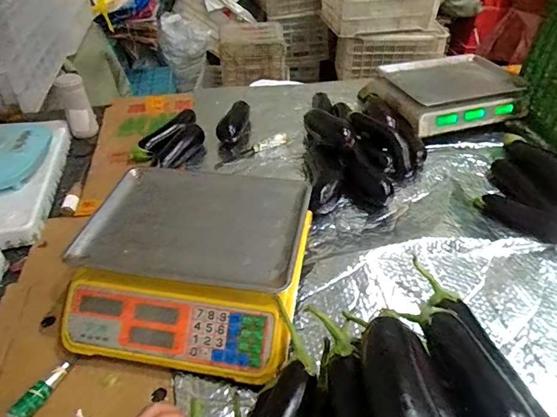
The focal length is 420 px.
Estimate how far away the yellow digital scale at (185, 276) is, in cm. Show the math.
Edge pixels: (62, 258), (303, 258)
Physical size: about 38.3 cm
Size in the image = 303 - 62 = 241 px
Depth = focal length * physical size / size in the image = 420 * 38.3 / 241 = 66.7 cm
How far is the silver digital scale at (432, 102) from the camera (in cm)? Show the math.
Edge pixels: (360, 94), (510, 72)
Physical size: about 40.7 cm
Size in the image = sqrt((510 - 360)^2 + (94 - 72)^2) = 152 px
Depth = focal length * physical size / size in the image = 420 * 40.7 / 152 = 112.5 cm
